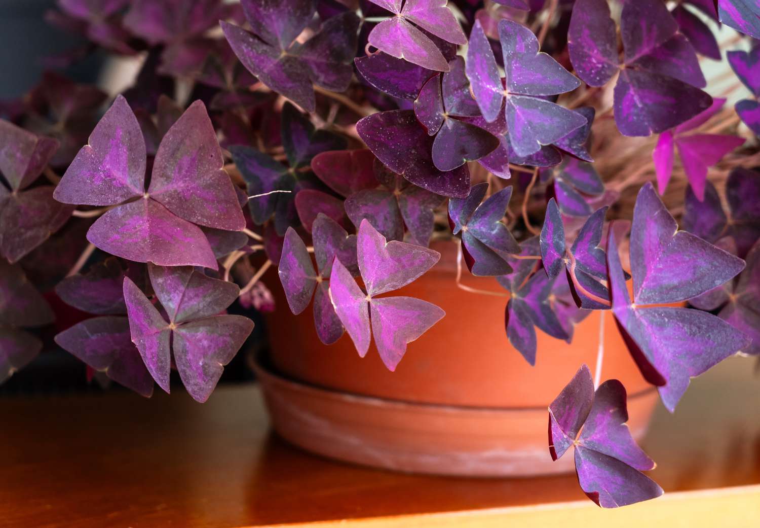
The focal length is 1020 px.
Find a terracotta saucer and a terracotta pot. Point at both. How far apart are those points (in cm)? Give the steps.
Terracotta saucer: at (421, 430), depth ≈ 49.1 cm
Terracotta pot: at (437, 386), depth ≈ 48.6 cm
Difference in the image plane ≈ 2.3 cm
Depth difference = 49.1 - 48.6 = 0.5 cm
Straight-line distance = √(difference in the image plane² + depth difference²) = √(2.3² + 0.5²) = 2.4 cm
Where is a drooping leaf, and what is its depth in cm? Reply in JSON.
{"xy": [670, 326], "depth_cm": 36.2}
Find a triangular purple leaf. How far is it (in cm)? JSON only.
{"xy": [109, 351], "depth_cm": 41.2}
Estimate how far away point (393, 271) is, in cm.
37.8
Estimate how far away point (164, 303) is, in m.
0.386
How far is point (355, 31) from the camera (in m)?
0.429
